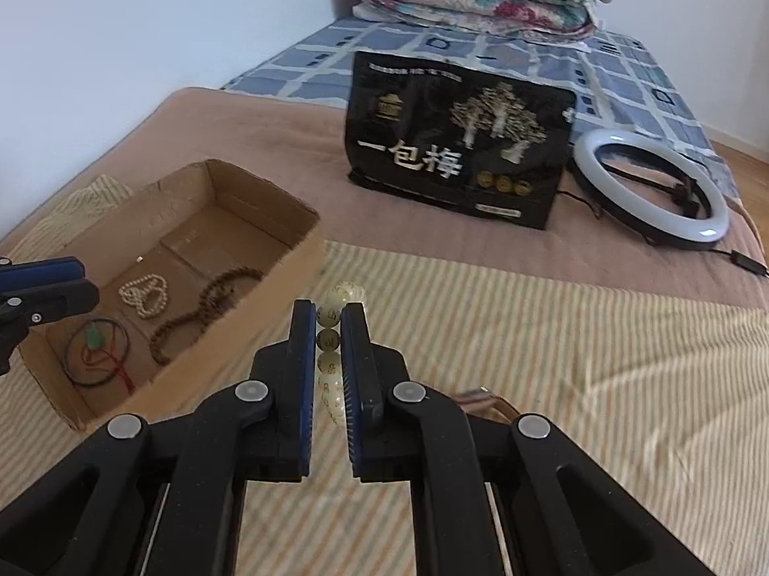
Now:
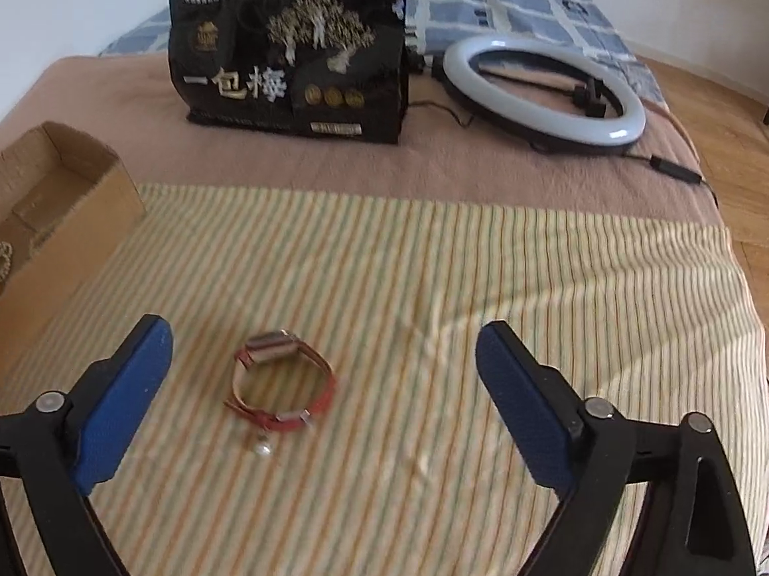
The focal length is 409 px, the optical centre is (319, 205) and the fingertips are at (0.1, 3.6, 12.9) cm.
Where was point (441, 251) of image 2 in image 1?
[588, 326]
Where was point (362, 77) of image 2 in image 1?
[526, 168]
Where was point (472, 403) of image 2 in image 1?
[612, 446]
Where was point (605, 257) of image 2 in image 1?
[698, 336]
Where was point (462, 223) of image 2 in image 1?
[602, 303]
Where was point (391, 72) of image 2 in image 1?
[554, 167]
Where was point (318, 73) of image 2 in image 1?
[492, 161]
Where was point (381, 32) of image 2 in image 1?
[553, 133]
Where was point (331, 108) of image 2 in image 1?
[499, 193]
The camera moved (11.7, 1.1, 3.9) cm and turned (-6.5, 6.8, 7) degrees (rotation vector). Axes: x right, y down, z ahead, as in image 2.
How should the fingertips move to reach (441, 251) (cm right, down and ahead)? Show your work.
Same point in image 1: (588, 326)
Lens distortion: too large to triangulate
Estimated depth ≈ 28.1 cm
Right of the camera ≈ 8.6 cm
Down from the camera ≈ 3.3 cm
Offset = (right, down, depth) − fingertips = (8.6, 3.3, 28.1) − (0.1, 3.6, 12.9) = (8.5, -0.3, 15.2) cm
Is that point where the fingertips would close? no
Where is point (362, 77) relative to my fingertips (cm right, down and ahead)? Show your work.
Same point in image 1: (526, 168)
Lens distortion: too large to triangulate
Estimated depth ≈ 33.4 cm
Right of the camera ≈ 3.6 cm
Down from the camera ≈ -10.8 cm
Offset = (right, down, depth) − fingertips = (3.6, -10.8, 33.4) − (0.1, 3.6, 12.9) = (3.5, -14.4, 20.5) cm
Is that point where the fingertips would close? no
